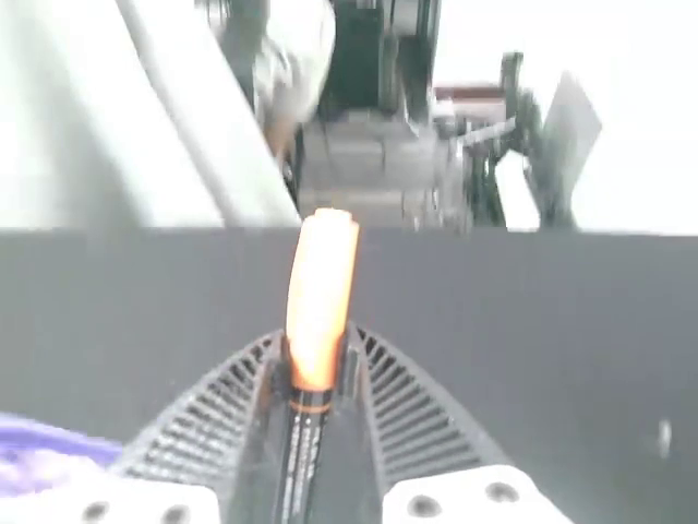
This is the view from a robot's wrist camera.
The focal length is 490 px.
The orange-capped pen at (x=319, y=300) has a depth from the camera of 124 millimetres.
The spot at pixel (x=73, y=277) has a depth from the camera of 387 millimetres.
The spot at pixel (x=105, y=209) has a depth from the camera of 471 millimetres.
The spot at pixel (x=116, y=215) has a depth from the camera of 472 millimetres.
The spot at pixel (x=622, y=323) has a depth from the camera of 337 millimetres.
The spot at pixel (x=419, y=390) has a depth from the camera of 105 millimetres.
